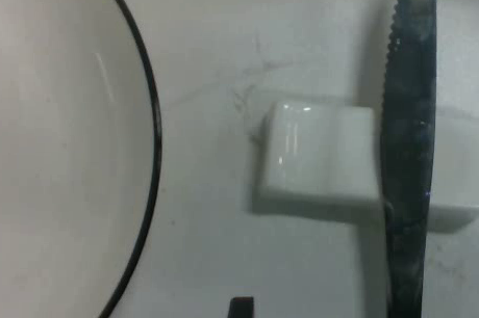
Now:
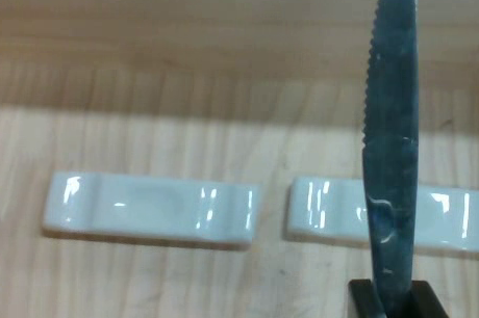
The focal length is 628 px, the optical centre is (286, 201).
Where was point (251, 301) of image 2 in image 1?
out of view
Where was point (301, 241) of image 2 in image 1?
out of view
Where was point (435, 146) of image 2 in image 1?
out of view
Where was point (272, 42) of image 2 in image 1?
out of view
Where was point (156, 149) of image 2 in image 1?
out of view
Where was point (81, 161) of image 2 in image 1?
out of view
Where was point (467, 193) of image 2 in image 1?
out of view
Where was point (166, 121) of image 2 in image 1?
out of view
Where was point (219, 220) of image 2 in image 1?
out of view
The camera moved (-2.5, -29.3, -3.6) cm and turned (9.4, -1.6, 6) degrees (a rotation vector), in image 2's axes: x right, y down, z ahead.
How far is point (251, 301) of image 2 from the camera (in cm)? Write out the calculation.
Match in image 1: out of view, so can't triangulate
Depth by eye ≈ 33.5 cm
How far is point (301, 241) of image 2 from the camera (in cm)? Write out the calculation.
Match in image 1: out of view, so can't triangulate
Depth by eye ≈ 34.5 cm
